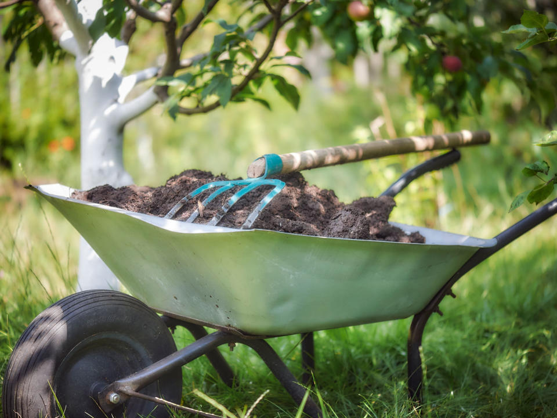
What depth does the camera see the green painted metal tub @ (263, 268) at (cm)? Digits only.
132.3
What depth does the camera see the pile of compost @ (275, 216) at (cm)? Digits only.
145.0
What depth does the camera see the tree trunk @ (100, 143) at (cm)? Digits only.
190.6
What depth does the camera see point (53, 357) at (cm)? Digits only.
136.2
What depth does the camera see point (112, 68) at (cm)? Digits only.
193.3
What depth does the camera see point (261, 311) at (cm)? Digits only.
136.9
